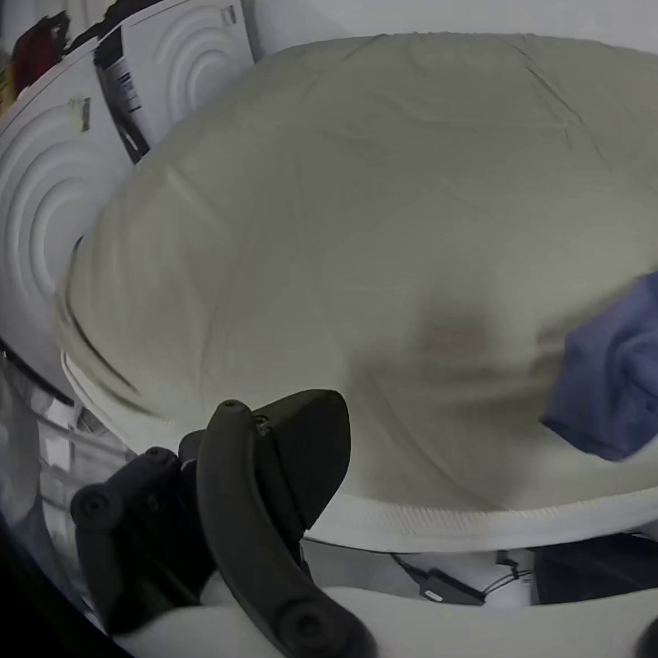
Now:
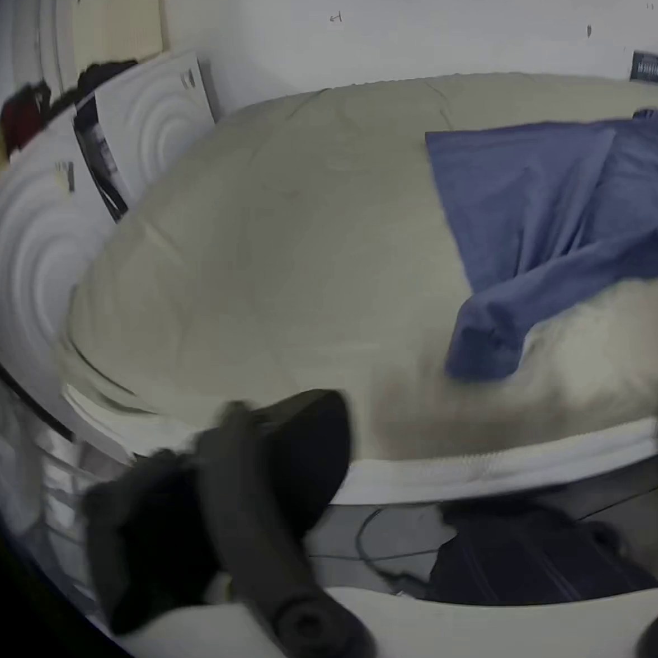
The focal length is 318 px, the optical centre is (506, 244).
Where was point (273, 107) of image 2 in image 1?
[325, 49]
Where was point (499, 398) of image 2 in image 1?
out of view
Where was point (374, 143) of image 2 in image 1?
[460, 95]
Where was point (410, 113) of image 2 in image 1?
[494, 68]
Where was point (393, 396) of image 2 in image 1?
[547, 436]
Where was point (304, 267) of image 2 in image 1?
[394, 244]
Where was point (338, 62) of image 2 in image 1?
[398, 8]
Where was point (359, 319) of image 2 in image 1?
[490, 327]
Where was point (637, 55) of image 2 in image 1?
out of view
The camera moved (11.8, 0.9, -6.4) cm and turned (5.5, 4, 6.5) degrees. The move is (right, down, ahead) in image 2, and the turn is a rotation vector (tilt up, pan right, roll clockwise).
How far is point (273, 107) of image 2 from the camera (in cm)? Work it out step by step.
Same point in image 1: (325, 49)
Lens distortion: too large to triangulate
Depth by eye ≈ 80.9 cm
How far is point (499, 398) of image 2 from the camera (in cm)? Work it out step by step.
Same point in image 1: out of view, so can't triangulate
Depth by eye ≈ 23.2 cm
